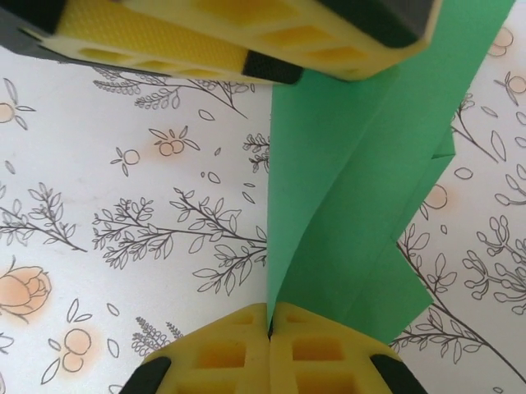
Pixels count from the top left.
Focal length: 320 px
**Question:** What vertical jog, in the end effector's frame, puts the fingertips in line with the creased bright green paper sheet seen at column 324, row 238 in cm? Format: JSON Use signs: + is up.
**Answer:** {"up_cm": 1.6}

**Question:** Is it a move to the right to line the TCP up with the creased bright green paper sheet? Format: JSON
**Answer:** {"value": true}

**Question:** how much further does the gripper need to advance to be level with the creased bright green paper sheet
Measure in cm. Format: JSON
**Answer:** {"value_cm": 1.8}

